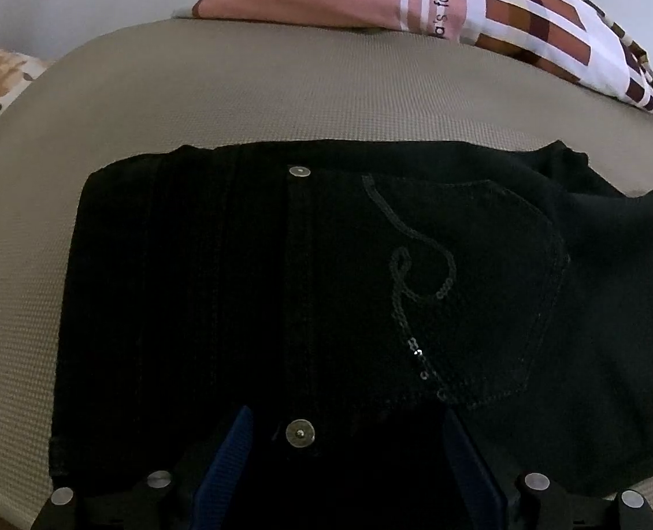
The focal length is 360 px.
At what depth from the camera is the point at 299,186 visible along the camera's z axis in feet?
0.511

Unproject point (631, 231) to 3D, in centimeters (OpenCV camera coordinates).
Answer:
(20.2, -3.2, 17.3)

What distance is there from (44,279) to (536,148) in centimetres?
36.4

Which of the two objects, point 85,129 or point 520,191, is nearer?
point 520,191

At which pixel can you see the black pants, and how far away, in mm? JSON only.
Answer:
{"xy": [403, 301], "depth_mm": 132}

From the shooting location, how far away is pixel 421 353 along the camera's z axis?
0.122m

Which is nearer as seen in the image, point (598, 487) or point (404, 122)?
point (598, 487)

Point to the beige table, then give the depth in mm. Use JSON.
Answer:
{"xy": [171, 86], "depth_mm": 276}

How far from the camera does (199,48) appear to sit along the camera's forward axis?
329mm

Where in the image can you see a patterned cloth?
(460, 0)

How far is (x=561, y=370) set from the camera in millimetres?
128

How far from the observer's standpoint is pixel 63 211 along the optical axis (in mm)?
193

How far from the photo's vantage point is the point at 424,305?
0.433 feet

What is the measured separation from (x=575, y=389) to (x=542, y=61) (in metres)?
0.420

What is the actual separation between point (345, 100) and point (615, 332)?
242 millimetres

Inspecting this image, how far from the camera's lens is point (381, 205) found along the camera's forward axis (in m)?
0.156

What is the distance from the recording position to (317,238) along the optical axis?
0.468ft

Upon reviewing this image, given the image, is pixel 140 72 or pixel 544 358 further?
pixel 140 72

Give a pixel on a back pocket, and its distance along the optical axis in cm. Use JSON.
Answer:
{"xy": [478, 294], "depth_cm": 13.7}

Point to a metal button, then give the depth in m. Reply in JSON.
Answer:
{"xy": [299, 433], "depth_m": 0.105}

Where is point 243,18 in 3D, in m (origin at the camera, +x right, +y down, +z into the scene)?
(-0.111, -0.329, 0.378)

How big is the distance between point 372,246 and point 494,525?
109mm
